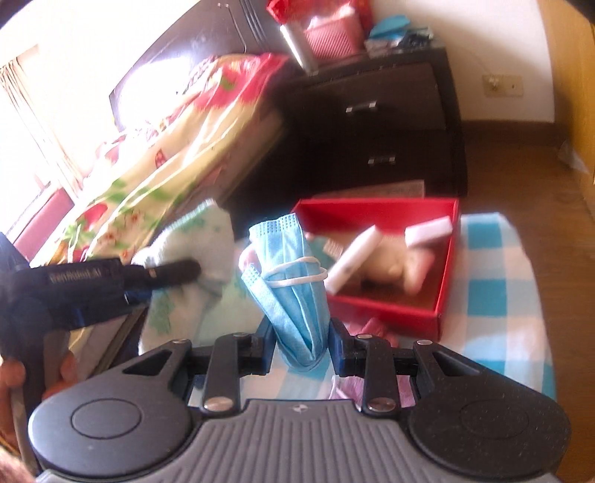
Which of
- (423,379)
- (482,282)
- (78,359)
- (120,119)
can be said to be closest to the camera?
(423,379)

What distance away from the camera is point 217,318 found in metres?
0.213

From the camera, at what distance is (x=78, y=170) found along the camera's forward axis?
6.380ft

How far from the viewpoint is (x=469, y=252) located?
1.145 ft

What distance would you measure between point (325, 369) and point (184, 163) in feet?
1.939

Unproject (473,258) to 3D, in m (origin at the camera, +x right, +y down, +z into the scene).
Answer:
(0.247, 0.001, 0.339)

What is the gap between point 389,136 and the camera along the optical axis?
2.395 feet

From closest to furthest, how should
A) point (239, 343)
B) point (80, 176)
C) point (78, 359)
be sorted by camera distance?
point (239, 343) → point (78, 359) → point (80, 176)

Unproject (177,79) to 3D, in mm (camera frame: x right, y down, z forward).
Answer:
(-639, -936, 1125)

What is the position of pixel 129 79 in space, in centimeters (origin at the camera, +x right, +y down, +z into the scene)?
(-110.1, -116.2, 126.9)

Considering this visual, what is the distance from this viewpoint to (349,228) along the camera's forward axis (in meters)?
0.486

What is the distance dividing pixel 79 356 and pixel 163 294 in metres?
0.388

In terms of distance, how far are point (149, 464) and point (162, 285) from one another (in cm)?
15.4

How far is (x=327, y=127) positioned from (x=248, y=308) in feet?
2.413

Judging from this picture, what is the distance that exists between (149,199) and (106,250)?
151 mm

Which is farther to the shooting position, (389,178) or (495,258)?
(389,178)

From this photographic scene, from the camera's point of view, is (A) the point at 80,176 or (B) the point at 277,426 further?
(A) the point at 80,176

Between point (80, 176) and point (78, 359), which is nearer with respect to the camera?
point (78, 359)

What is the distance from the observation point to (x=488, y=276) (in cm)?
30.9

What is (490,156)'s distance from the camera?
32.99 inches

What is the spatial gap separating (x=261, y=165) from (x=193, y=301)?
25.45 inches

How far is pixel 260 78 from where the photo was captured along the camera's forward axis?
2.387ft

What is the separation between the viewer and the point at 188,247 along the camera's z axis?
19.9cm
